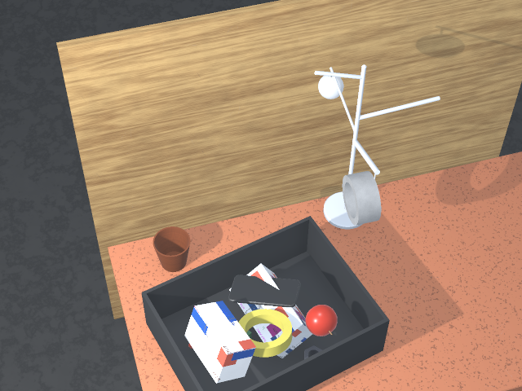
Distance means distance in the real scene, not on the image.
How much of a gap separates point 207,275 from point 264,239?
0.141 m

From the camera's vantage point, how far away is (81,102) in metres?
2.286

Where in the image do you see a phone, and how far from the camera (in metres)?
(264, 292), 1.975 metres

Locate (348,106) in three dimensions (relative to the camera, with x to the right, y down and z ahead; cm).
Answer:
(23.4, -23.8, 257.9)

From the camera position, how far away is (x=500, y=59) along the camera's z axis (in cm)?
261.3

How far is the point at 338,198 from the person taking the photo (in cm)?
224.1

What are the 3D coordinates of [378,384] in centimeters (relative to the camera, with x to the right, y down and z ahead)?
(23.7, 38.2, 195.6)

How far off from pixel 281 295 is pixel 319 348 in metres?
0.145

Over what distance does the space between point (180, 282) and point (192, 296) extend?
7.6 cm

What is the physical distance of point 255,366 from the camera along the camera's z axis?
1.975 m

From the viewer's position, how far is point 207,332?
1.847 m

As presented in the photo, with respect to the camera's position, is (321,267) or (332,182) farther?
(332,182)

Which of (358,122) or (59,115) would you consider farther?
(59,115)

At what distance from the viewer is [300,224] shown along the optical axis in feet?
6.769

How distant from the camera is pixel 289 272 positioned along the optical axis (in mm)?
2122

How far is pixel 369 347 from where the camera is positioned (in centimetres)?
195.5

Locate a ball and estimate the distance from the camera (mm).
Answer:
[329, 87], 2115 mm

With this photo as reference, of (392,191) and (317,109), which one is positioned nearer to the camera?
(392,191)

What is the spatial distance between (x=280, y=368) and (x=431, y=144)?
1.084 m
